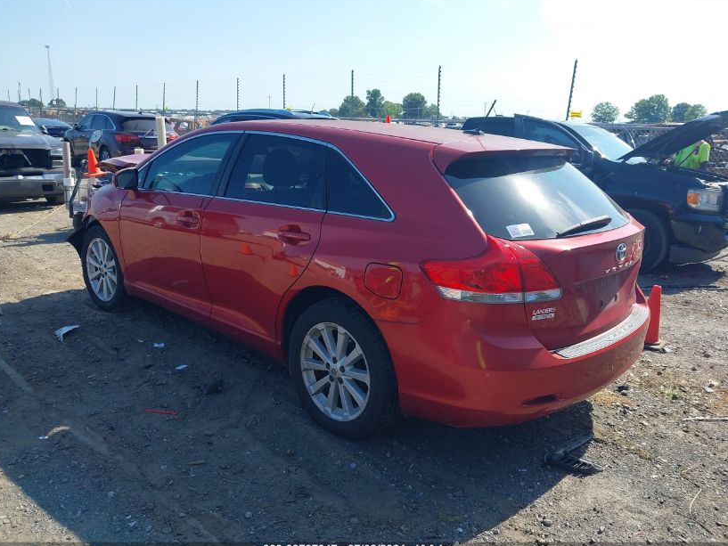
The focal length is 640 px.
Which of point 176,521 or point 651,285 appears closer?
point 176,521

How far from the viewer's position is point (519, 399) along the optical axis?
3.18 meters

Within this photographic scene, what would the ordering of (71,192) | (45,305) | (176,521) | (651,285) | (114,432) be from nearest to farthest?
(176,521), (114,432), (45,305), (651,285), (71,192)

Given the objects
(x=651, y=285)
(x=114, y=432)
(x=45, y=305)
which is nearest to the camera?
(x=114, y=432)

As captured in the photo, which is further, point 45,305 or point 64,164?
point 64,164

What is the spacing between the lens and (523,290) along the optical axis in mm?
3124

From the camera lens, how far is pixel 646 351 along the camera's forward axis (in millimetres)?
5361

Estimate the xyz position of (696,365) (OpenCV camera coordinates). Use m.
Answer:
(2.63, 0.73, 5.08)

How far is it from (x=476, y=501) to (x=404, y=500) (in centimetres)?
37

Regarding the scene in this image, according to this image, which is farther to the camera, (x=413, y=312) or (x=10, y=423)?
(x=10, y=423)

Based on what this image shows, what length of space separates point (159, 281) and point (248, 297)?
47.8 inches

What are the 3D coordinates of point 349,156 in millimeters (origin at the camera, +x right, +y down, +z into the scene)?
(-85, -693, 3821)

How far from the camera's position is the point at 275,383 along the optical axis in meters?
4.51

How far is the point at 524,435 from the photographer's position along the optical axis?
393 cm

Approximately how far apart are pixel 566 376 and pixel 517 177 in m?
1.13

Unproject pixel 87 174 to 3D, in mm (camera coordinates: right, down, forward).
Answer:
(-3663, -1312, 8542)

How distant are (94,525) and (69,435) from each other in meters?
0.94

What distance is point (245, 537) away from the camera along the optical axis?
296 centimetres

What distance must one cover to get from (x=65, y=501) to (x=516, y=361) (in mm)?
2322

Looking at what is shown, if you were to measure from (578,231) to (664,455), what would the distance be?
1.44 meters

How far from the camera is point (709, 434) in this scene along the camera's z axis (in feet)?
13.1

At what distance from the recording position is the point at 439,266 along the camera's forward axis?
10.4 feet

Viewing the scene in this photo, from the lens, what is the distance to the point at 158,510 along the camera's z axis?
3.12 metres
